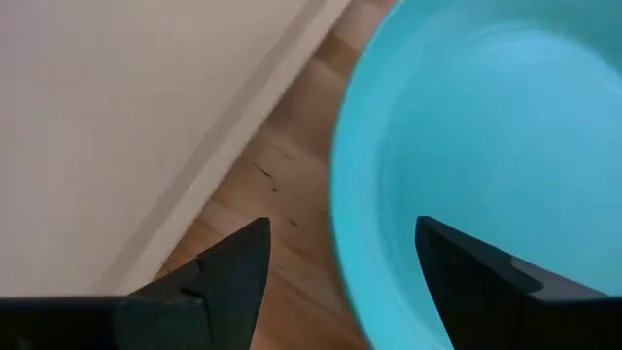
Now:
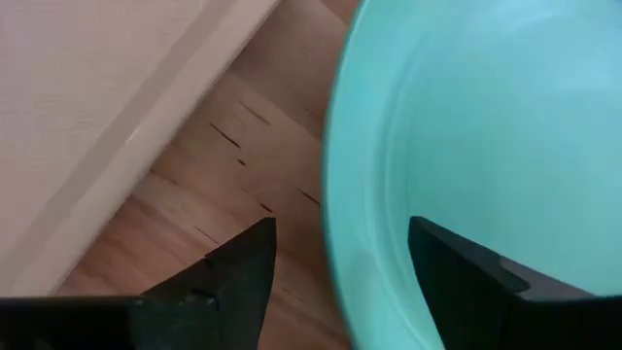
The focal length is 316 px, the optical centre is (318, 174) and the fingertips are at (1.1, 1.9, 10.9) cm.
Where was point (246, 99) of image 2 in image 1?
[276, 143]
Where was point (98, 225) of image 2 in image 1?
[176, 239]
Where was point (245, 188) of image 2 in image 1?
[277, 208]
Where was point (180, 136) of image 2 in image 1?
[233, 171]
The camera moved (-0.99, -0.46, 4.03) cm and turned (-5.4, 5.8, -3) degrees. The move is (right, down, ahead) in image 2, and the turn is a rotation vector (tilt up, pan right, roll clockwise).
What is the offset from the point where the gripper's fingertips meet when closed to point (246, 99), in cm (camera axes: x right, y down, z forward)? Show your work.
Same point in image 1: (276, 143)
Lens distortion: small
With the camera's turn undone = (276, 143) rotated by (5.4, -5.8, 3) degrees = (245, 109)
Shift in y = 109 − 99 = 10 px
Pixels from centre = 109 − 174 = -65 px
Depth = (focal length × move down − pixels from centre × move ahead) ÷ shift = (316 × (-0.46) − (-65) × 4.03) ÷ 10 = (-145.36 − (-261.95)) ÷ 10 = 116.59 ÷ 10 = 11.7 cm
Right of the camera = (x − centre x) × depth ÷ focal length = (246 − 318) × 11.7 ÷ 316 = -2.7 cm
Down from the camera = (y − centre y) × depth ÷ focal length = (99 − 174) × 11.7 ÷ 316 = -2.8 cm
Offset = (right, down, depth) − fingertips = (-2.7, -2.8, 11.7) − (1.1, 1.9, 10.9) = (-3.8, -4.7, 0.8) cm
Would closing now pinch that exact spot? no
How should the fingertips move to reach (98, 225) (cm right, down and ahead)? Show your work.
Same point in image 1: (176, 239)
Lens distortion: small
With the camera's turn undone = (176, 239) rotated by (5.4, -5.8, 3) degrees = (135, 202)
Shift in x = 135 − 98 = 37 px
Pixels from centre = 135 − 318 = -183 px
Depth = (focal length × move right − pixels from centre × move ahead) ÷ shift = (316 × (-0.99) − (-183) × 4.03) ÷ 37 = (-312.84 − (-737.49)) ÷ 37 = 424.65 ÷ 37 = 11.5 cm
Right of the camera = (x − centre x) × depth ÷ focal length = (98 − 318) × 11.5 ÷ 316 = -8.0 cm
Down from the camera = (y − centre y) × depth ÷ focal length = (225 − 174) × 11.5 ÷ 316 = 1.9 cm
Offset = (right, down, depth) − fingertips = (-8.0, 1.9, 11.5) − (1.1, 1.9, 10.9) = (-9.1, 0.0, 0.6) cm
Would closing now pinch that exact spot? no
